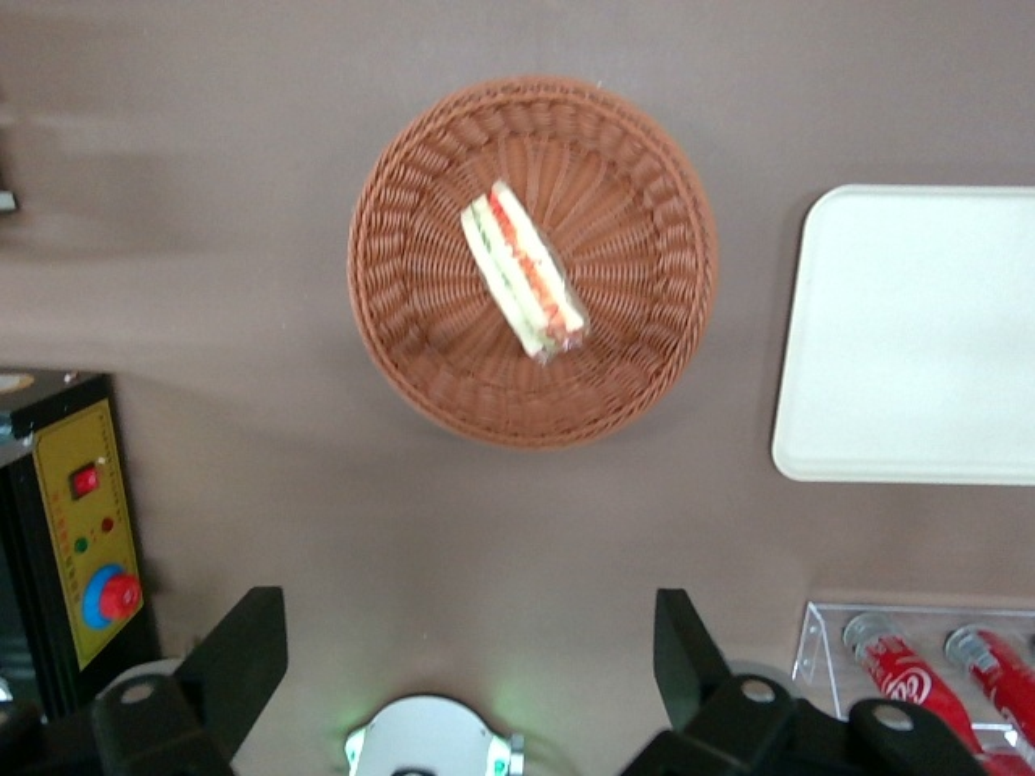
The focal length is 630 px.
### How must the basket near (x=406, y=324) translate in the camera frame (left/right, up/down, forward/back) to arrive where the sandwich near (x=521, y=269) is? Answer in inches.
3.9 inches to the right, 1.2 inches up and 3.5 inches back.

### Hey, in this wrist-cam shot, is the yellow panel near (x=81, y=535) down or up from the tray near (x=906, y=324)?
Down.

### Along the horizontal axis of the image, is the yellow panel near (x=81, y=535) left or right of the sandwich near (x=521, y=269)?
Left.

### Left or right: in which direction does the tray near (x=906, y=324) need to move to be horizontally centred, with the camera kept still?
Left.

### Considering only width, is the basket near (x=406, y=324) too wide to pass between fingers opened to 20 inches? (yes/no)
No.

